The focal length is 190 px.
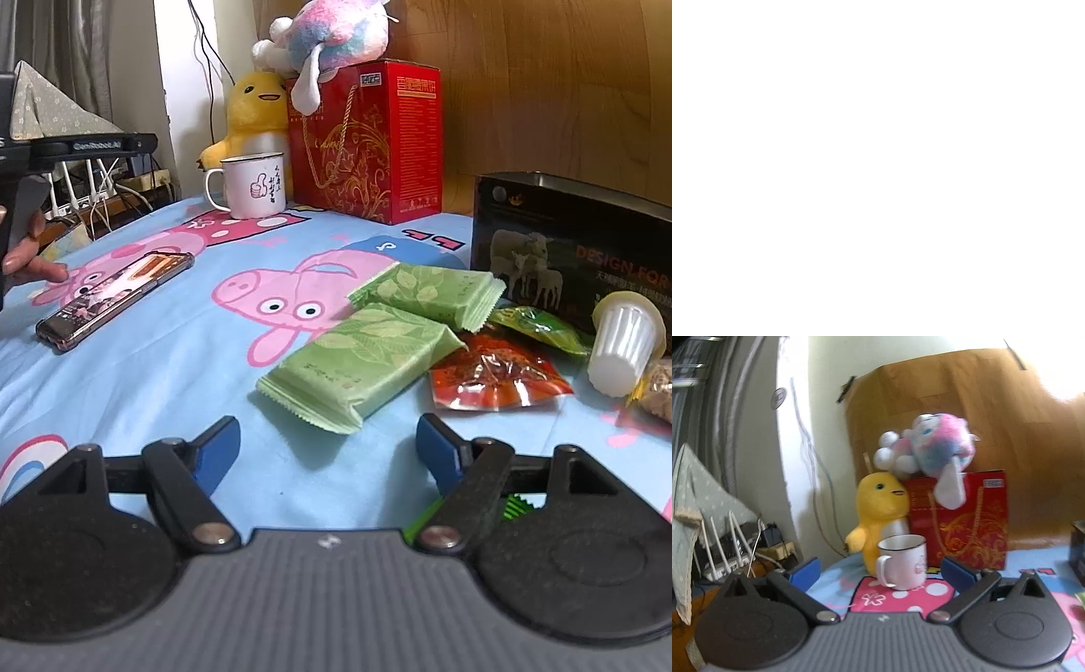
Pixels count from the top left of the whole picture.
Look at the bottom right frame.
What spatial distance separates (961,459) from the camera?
1.070ft

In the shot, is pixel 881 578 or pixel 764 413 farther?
pixel 764 413

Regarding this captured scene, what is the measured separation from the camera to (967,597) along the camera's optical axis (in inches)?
2.65

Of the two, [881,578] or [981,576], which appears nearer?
[981,576]

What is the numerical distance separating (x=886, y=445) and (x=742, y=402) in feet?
2.190

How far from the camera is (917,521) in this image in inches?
16.02

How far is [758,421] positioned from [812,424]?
0.206 meters

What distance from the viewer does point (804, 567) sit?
10.7 cm

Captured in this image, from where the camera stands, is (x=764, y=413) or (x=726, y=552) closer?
(x=726, y=552)

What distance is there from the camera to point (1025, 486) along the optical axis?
0.373 metres

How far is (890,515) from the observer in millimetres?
387

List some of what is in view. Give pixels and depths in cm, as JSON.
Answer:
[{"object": "white mug", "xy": [904, 561], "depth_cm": 31.7}]

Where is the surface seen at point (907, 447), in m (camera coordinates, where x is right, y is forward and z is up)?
(0.050, 0.377, 0.136)

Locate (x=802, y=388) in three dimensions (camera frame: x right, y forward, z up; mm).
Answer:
(-289, 537, 449)

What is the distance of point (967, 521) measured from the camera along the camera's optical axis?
34.6 cm

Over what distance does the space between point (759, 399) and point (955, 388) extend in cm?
63.9

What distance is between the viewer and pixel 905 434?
410 mm

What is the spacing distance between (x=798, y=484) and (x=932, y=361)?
0.537m
